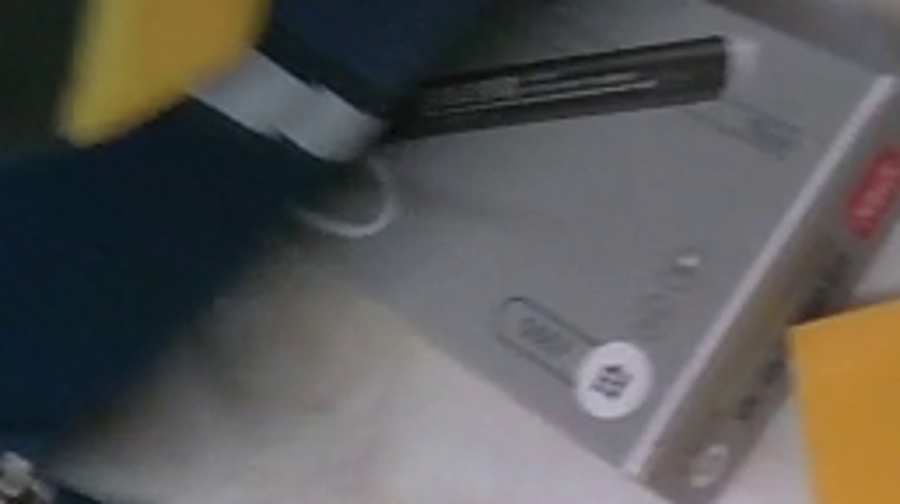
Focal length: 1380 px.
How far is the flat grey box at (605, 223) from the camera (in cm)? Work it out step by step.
Actual span: about 8.4 cm
Edge pixels: (497, 386), (744, 16)
Span in the image = sqrt((744 - 497)^2 + (386 - 16)^2) = 445 px
Depth = focal length * actual span / span in the image = 1380 * 8.4 / 445 = 26.0 cm
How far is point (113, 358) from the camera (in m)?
0.23
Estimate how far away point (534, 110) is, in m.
0.27
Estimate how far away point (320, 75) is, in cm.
21.1
